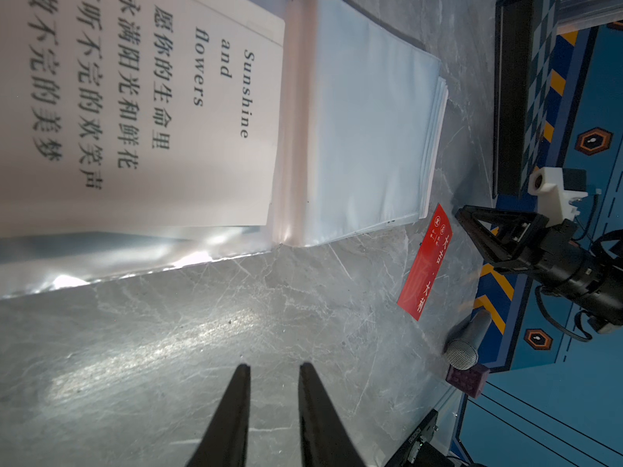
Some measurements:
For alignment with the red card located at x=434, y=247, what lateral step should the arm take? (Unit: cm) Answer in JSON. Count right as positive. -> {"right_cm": 23}
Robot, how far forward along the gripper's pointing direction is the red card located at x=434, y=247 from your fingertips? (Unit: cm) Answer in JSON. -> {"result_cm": 27}
